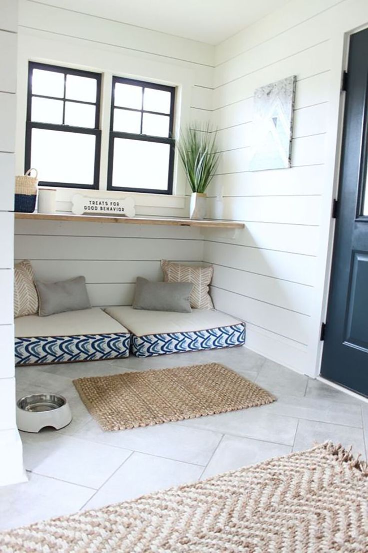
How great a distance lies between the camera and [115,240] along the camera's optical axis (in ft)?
13.9

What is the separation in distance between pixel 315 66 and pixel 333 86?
0.83ft

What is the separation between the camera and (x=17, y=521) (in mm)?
1672

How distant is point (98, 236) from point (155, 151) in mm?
900

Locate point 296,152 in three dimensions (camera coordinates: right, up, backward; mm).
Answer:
(766, 841, -3408)

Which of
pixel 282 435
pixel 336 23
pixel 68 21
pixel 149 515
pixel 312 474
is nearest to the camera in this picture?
pixel 149 515

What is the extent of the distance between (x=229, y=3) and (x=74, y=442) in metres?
3.07

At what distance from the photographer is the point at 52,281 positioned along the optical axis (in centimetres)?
404

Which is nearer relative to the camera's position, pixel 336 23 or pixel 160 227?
pixel 336 23

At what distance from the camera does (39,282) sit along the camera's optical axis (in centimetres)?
375

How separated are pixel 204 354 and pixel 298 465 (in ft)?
5.30

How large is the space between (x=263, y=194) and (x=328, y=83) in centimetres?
91

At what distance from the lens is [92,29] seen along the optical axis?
3.91 m

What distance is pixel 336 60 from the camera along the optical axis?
307 cm

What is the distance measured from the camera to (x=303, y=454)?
223 cm

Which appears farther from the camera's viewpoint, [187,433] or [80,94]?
[80,94]

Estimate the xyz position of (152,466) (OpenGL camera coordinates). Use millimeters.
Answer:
(-132, -785, -2080)

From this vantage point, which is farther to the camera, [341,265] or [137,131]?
[137,131]

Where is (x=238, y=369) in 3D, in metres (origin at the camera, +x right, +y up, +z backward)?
(0.37, -0.63, -3.40)

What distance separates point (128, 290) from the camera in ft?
14.2

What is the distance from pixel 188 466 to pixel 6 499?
717 millimetres

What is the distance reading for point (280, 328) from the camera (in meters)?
3.60

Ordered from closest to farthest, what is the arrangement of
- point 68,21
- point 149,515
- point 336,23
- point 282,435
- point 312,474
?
point 149,515
point 312,474
point 282,435
point 336,23
point 68,21
